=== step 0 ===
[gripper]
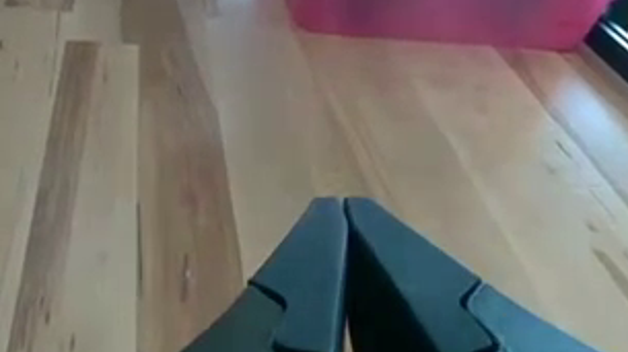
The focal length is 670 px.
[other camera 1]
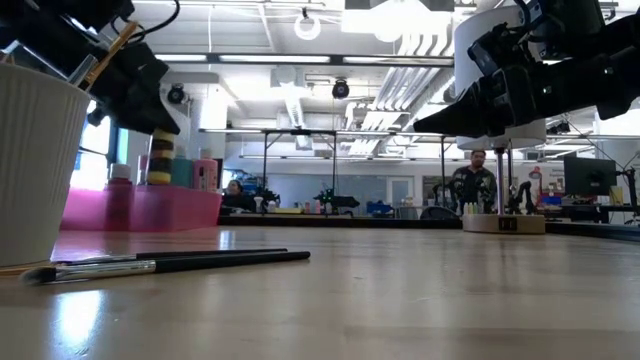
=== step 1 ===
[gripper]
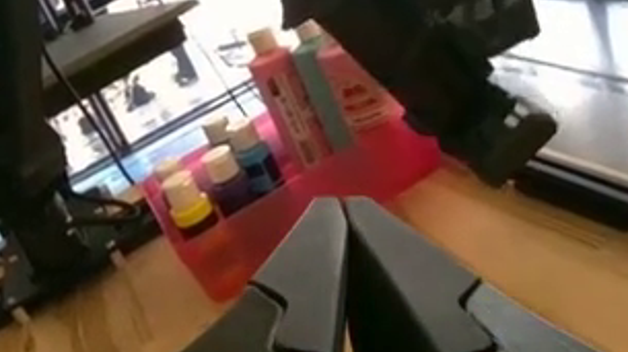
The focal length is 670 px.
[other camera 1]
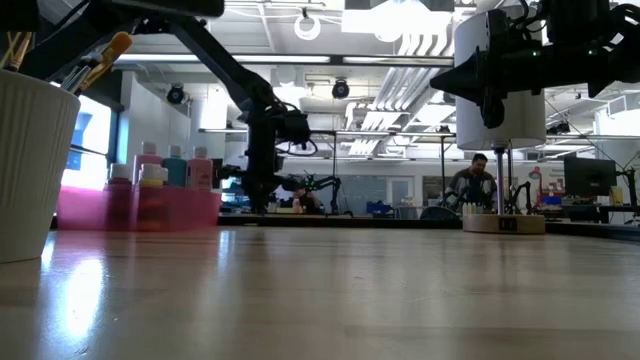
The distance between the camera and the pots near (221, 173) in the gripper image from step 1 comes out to 559 millimeters.
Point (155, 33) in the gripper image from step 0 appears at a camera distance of 425 millimeters.
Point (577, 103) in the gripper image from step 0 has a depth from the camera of 464 millimeters.
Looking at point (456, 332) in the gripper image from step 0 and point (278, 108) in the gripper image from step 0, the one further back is point (278, 108) in the gripper image from step 0.
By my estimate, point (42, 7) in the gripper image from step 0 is 426 millimeters from the camera.
